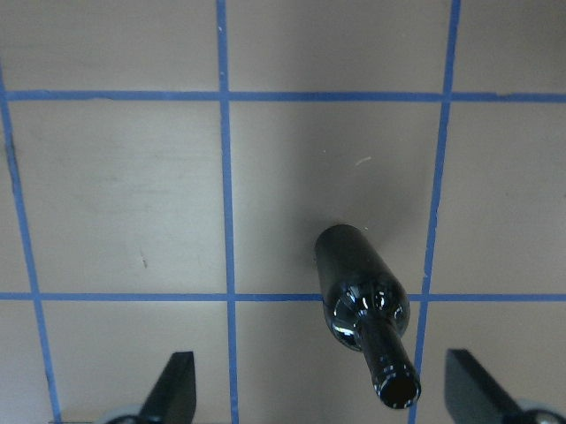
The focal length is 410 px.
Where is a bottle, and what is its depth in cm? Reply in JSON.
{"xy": [364, 298], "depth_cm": 32.4}
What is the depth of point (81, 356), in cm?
52.6
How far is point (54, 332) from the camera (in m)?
0.517
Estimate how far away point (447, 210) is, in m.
0.478
